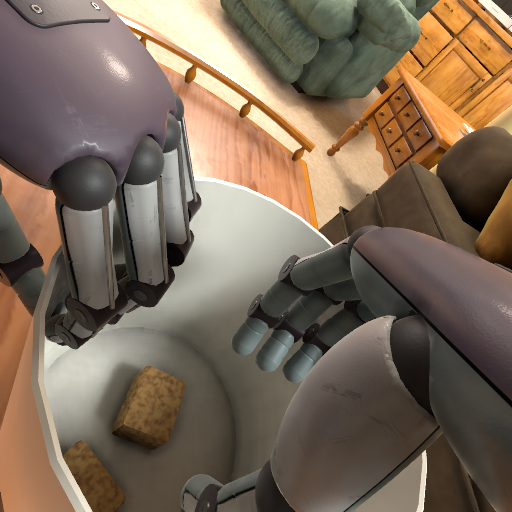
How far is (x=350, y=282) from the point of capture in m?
0.164

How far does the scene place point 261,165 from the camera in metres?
0.643

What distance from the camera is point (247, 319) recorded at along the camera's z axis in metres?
0.196

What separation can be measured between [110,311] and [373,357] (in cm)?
10.0

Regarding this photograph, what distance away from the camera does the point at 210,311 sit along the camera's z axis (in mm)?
301

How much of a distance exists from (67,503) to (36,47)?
11.9 centimetres

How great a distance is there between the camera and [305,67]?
6.420 feet

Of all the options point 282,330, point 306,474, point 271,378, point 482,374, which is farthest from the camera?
point 271,378

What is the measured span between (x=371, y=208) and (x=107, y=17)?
3.214 feet

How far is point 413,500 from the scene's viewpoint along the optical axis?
0.156 meters

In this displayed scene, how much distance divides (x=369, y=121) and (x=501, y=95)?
144.9cm

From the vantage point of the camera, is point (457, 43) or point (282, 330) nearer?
point (282, 330)

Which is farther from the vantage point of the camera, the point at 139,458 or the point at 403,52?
the point at 403,52

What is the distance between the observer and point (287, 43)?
1.806 m

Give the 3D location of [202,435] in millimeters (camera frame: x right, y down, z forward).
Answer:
(-43, 144, 287)

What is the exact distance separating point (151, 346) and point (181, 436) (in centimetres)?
7.5

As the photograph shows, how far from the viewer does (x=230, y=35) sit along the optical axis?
1948mm

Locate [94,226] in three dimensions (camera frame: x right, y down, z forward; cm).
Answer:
(-4.9, -0.9, 10.9)

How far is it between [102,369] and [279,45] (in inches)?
78.24

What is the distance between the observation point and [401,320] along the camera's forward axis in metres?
0.084

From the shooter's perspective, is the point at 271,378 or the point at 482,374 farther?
the point at 271,378

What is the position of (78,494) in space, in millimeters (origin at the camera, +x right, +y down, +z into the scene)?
(-45, 60, 90)

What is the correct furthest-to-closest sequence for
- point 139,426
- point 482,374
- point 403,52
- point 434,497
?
point 403,52
point 434,497
point 139,426
point 482,374
